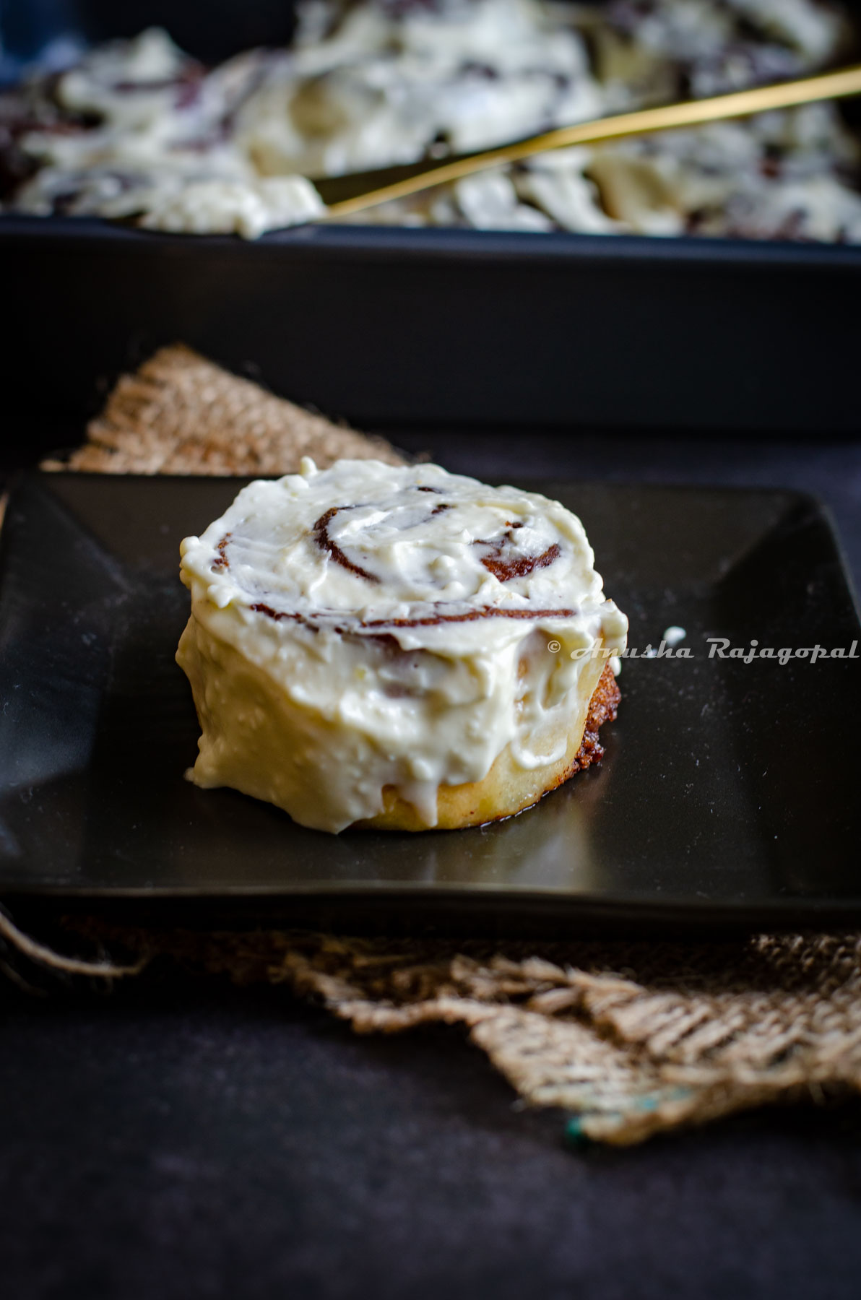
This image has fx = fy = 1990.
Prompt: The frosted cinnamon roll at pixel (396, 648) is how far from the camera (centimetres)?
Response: 33.6

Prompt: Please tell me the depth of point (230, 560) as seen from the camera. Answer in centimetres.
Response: 35.5

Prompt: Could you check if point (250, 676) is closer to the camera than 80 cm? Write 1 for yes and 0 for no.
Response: 1

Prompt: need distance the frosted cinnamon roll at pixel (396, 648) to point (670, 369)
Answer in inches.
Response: 6.5

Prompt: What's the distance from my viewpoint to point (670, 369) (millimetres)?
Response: 474

